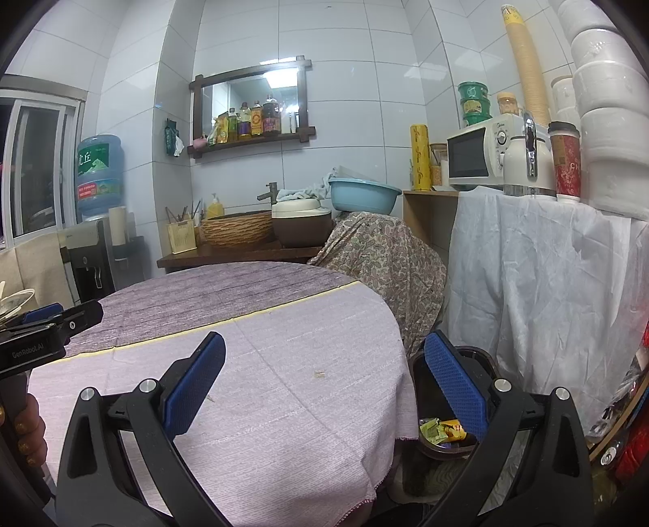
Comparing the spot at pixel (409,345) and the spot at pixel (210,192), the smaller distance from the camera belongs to the spot at pixel (409,345).
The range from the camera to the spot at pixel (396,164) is 53 inches.
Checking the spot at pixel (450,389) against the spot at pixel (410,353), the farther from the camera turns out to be the spot at pixel (410,353).
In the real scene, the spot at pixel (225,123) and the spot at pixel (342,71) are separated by 30 inches, point to point.
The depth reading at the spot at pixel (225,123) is 46 inches.
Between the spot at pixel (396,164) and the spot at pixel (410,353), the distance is 41 inches.
